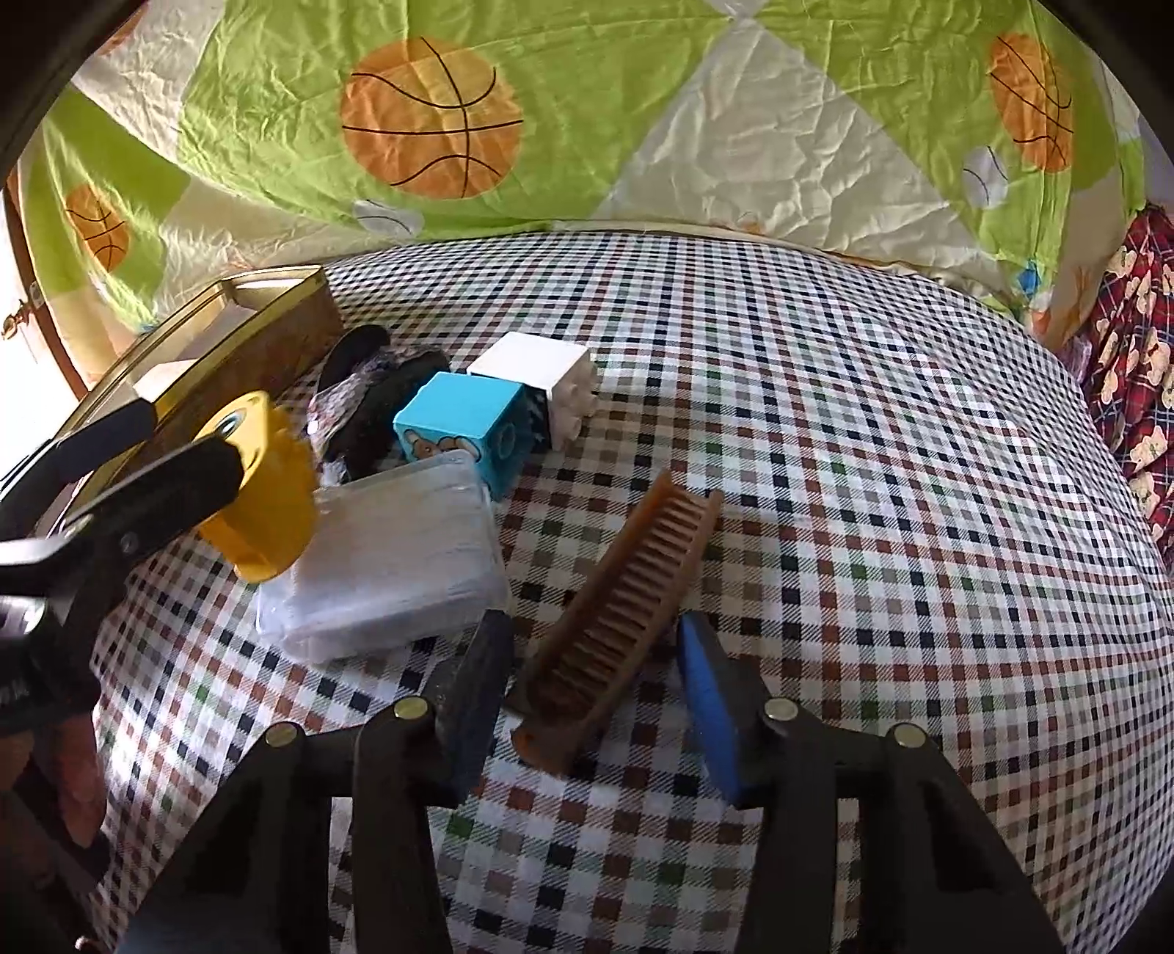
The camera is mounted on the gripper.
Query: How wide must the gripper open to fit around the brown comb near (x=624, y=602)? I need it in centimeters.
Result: About 2.5 cm
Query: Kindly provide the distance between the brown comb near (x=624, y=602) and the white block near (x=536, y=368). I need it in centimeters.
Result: About 9.1 cm
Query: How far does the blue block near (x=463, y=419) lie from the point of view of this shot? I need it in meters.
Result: About 0.142 m
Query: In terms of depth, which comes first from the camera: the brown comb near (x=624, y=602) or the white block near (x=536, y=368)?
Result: The brown comb
